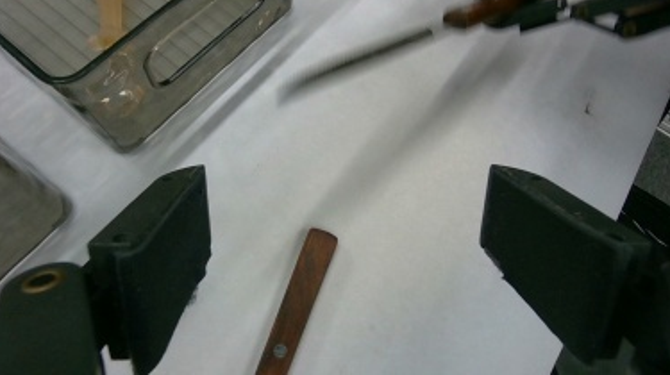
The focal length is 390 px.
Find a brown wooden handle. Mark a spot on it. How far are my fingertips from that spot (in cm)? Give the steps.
Where the fingertips would meet: pixel (349, 187), depth ≈ 11.4 cm
Brown wooden handle: pixel (320, 245), depth ≈ 20.1 cm
Forward = object depth − fingertip depth = 20.1 − 11.4 = 8.7 cm
Right of the fingertips ≈ -0.7 cm
Down from the fingertips ≈ 3.6 cm
Distance = √(forward² + right² + down²) = √(8.7² + (-0.7)² + 3.6²) = 9.4 cm
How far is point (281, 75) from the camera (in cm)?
24.4
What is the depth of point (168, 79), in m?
0.197
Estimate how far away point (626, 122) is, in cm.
26.5
